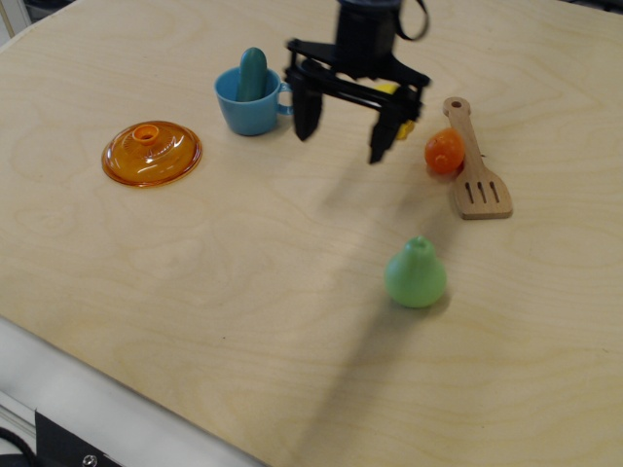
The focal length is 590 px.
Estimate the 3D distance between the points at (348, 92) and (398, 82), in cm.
3.9
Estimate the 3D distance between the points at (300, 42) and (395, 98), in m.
0.078
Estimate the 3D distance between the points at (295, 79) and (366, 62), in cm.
5.4
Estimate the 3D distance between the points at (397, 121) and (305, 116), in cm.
6.9
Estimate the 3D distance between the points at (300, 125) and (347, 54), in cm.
6.7
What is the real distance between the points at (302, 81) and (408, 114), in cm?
7.6
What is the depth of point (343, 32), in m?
0.375
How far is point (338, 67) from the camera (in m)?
0.390
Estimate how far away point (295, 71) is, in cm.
40.7
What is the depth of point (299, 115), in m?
0.424
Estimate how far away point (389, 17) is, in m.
0.378
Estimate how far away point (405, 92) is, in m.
0.393
